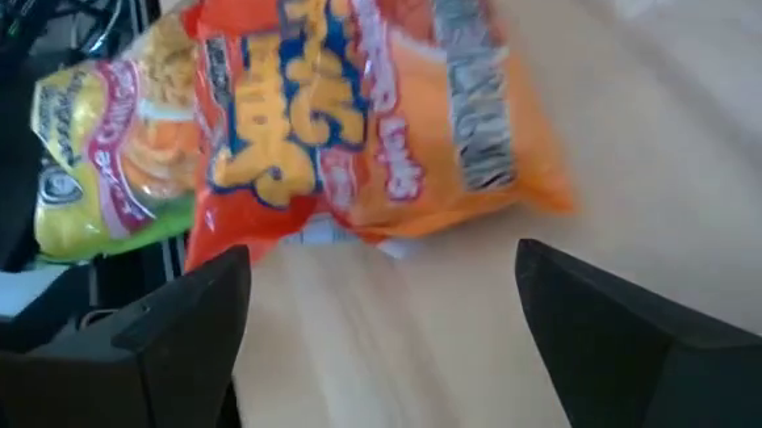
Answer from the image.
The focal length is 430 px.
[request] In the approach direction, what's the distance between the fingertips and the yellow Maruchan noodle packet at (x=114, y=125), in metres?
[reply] The along-axis distance from the fingertips to the yellow Maruchan noodle packet at (x=114, y=125) works out to 0.081 m.
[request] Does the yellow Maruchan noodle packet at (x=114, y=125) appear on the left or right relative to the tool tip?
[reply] To grasp the yellow Maruchan noodle packet at (x=114, y=125), the jaws have to slide left.
